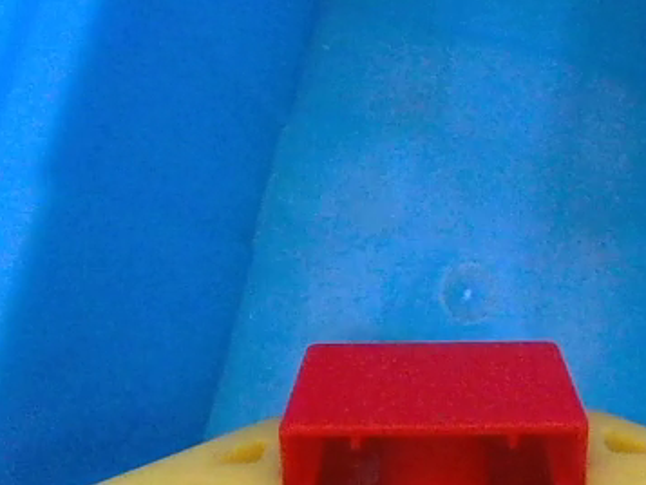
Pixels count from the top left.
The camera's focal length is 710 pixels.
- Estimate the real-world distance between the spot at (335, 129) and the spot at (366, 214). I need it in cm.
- They're about 2.7 centimeters apart.
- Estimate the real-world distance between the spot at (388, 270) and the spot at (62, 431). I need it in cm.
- They're about 9.9 centimeters apart.
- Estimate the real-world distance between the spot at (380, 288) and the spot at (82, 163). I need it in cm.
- They're about 10.6 centimeters apart.
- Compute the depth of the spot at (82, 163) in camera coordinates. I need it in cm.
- Maybe 11.3 centimeters.
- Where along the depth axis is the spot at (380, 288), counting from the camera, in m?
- Roughly 0.201 meters.
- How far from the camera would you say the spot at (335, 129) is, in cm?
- Somewhere near 20.6 centimeters.
